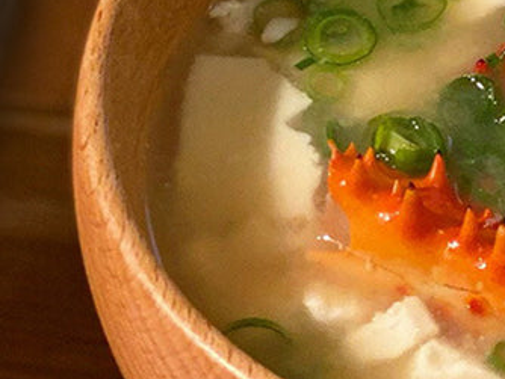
Prompt: need width of the white tofu piece seen at <242, 147>
Response: 1.9 centimetres

Prompt: How much distance separates the camera from the white tofu piece seen at <242, 147>?
A. 9.2 centimetres
B. 29.7 centimetres
C. 16.5 centimetres
Response: B. 29.7 centimetres

Prompt: What's the depth to the orange crab shell piece seen at <461, 239>?
A. 6.8 centimetres
B. 56.5 centimetres
C. 27.9 centimetres
D. 13.7 centimetres
Response: C. 27.9 centimetres

